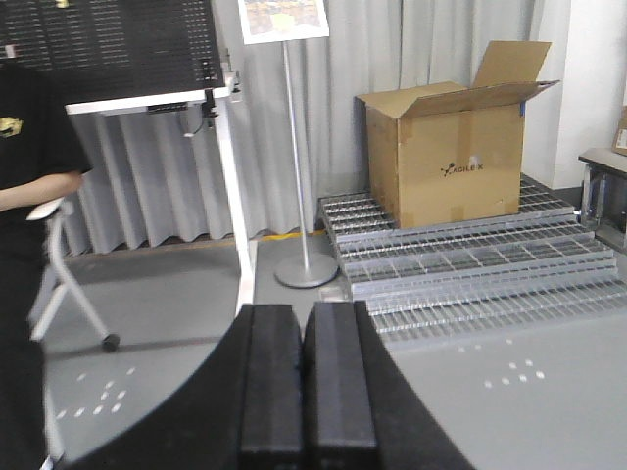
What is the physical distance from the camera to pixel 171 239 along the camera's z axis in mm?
2283

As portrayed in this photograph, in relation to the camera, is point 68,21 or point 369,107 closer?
point 68,21

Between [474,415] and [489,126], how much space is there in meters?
1.040

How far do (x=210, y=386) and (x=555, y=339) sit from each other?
5.756 feet

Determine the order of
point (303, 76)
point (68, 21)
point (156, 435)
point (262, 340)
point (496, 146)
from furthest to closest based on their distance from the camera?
point (303, 76) → point (496, 146) → point (68, 21) → point (262, 340) → point (156, 435)

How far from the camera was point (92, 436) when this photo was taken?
1264 millimetres

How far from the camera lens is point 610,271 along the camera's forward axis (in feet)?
5.909

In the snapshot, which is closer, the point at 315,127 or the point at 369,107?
the point at 369,107

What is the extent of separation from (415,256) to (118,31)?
126.9cm

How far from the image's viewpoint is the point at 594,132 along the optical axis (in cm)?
236.9

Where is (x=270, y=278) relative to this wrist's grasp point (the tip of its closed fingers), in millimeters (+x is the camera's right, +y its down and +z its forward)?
(-137, 259, 1989)

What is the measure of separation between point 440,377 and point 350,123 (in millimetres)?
1371

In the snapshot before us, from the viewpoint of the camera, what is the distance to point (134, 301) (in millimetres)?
2052

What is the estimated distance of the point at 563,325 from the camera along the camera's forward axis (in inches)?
64.51

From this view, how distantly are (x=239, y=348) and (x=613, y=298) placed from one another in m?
1.992

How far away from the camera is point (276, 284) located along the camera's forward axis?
2.058 meters

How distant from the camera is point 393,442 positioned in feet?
0.240

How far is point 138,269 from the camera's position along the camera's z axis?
2097mm

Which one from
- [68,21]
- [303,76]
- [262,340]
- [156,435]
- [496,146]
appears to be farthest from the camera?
[303,76]

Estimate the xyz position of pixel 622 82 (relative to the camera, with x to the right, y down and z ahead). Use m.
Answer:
(1.501, -0.609, 2.281)

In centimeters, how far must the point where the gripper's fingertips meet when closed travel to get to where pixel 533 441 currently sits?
136.1

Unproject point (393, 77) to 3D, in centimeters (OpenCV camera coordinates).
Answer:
(44.8, -66.4, 238.8)

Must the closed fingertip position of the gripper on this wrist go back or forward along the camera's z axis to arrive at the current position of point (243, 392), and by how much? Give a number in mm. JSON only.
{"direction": "back", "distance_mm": 36}

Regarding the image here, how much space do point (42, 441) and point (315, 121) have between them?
1804mm

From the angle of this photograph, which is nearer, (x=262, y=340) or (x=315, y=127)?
(x=262, y=340)

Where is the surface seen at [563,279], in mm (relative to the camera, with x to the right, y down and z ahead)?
(958, 246, 1786)

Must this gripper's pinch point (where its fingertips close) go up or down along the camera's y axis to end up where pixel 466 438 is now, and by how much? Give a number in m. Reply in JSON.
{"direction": "down", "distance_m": 0.551}
